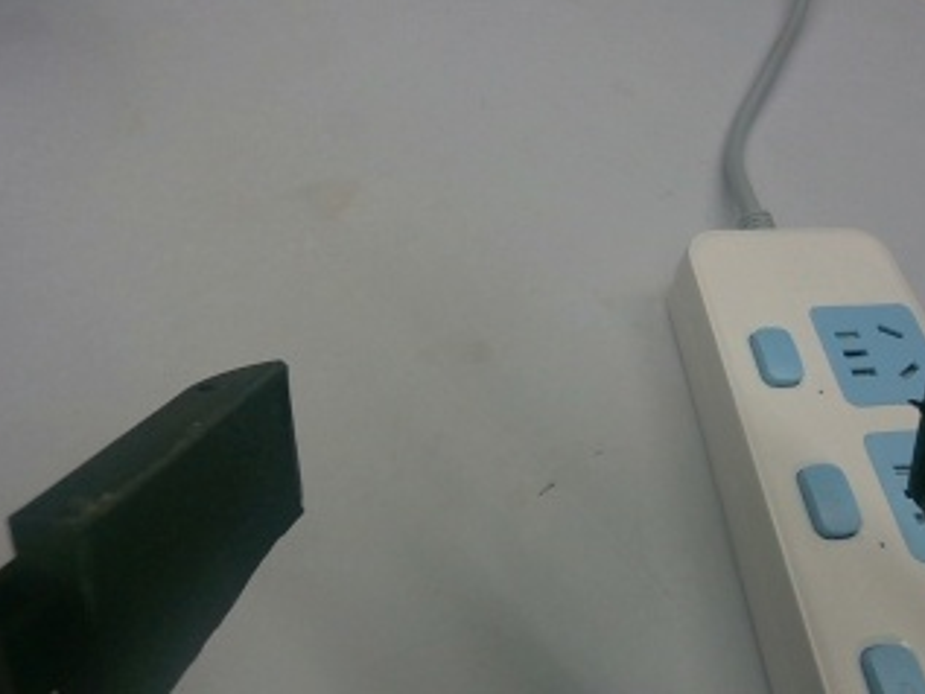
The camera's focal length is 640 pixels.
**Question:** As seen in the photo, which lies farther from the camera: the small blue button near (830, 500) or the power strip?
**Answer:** the power strip

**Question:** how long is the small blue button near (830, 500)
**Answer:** around 1.9 cm

